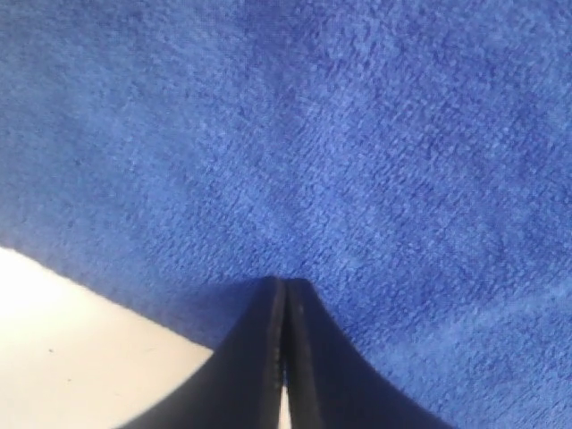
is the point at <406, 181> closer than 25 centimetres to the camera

Yep.

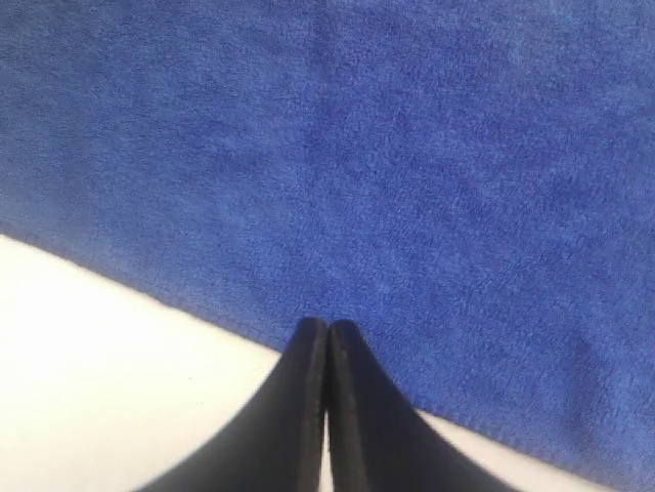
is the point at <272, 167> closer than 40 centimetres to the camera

Yep.

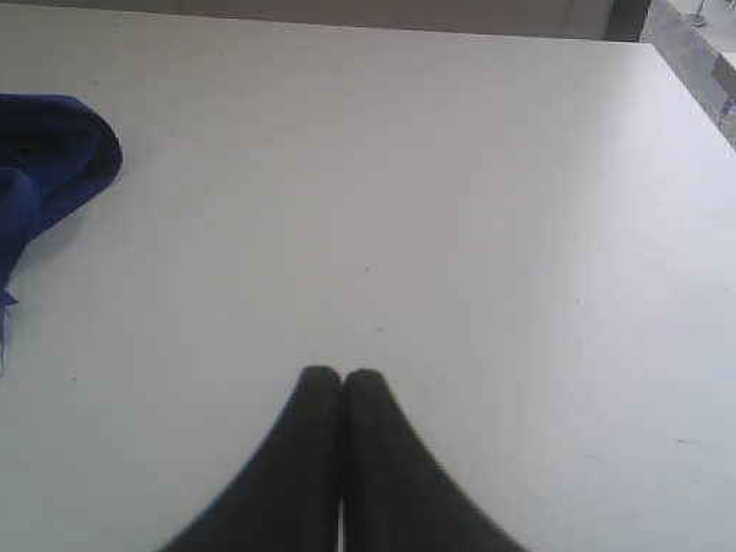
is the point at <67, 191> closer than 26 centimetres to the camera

Nope.

